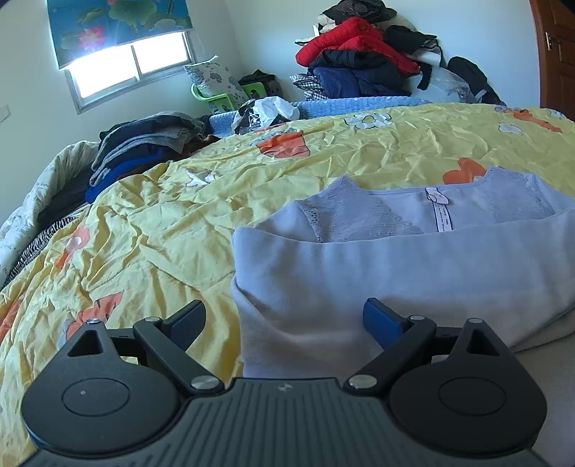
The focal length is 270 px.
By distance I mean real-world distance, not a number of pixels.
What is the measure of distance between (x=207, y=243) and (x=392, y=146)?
11.30 inches

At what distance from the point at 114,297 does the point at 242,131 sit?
554 mm

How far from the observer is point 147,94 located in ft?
5.34

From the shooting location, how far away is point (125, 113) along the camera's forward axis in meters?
1.54

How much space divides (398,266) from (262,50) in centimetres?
260.6

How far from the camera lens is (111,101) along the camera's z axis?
1435mm

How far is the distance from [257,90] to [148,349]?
7.536 ft

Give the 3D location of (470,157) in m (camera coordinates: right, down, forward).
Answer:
(0.238, -0.104, 0.274)

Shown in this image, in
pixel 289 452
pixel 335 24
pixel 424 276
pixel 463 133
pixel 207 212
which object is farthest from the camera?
pixel 335 24

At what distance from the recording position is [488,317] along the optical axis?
120 millimetres

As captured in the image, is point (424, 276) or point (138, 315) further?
point (138, 315)

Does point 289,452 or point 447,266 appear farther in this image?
point 447,266

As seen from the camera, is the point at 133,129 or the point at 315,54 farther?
the point at 315,54

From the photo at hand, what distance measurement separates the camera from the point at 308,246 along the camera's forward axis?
19.7cm

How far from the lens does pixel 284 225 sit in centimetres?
22.8

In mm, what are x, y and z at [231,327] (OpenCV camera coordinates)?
(-34, 58, 168)

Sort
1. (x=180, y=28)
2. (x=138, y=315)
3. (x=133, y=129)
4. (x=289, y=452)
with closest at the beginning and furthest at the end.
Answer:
(x=289, y=452) < (x=138, y=315) < (x=133, y=129) < (x=180, y=28)

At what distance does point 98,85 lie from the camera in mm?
1326

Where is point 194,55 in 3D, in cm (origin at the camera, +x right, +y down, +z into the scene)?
(-77.5, -158.5, 184.2)

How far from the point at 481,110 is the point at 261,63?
2296mm

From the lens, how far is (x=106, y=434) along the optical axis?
0.117 ft

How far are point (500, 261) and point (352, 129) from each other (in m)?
0.36

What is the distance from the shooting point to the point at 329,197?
250mm
